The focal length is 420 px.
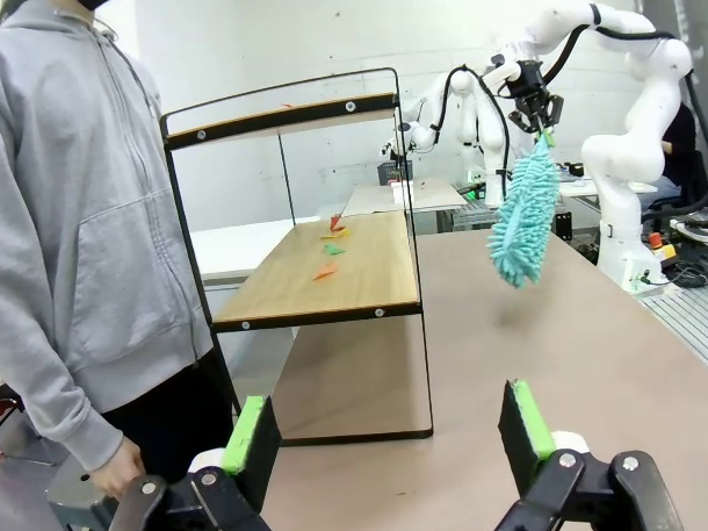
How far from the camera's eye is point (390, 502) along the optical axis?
34.0 centimetres

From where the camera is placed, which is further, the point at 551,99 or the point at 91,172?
the point at 551,99

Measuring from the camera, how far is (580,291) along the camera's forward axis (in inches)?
27.08

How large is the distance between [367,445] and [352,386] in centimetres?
11.8

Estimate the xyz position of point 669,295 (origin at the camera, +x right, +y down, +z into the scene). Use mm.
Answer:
(803, 73, 863)

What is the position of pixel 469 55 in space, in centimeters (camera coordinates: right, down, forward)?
(101.0, -185.0, 330.2)

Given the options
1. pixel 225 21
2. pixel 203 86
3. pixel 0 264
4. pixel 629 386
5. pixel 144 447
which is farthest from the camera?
pixel 225 21

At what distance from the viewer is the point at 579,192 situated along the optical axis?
1912 millimetres

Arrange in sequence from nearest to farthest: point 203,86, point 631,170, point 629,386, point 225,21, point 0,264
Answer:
point 0,264 → point 629,386 → point 631,170 → point 203,86 → point 225,21

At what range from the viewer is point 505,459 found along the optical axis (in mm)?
366

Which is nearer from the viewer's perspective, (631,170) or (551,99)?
(551,99)

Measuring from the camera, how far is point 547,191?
64.8cm

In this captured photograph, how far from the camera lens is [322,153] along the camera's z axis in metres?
3.60

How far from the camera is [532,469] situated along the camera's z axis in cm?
9.6

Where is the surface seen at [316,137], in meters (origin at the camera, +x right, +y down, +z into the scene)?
(-0.329, -1.114, 3.558)

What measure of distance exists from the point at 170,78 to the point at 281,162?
1.62 meters

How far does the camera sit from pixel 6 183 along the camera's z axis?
0.34m

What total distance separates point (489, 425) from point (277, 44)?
366.8cm

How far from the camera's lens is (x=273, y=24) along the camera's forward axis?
3254 millimetres

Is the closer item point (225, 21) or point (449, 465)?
point (449, 465)

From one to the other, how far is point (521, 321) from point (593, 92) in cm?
375.3

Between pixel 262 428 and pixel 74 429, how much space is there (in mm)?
404

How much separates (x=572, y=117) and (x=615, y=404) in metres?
3.77
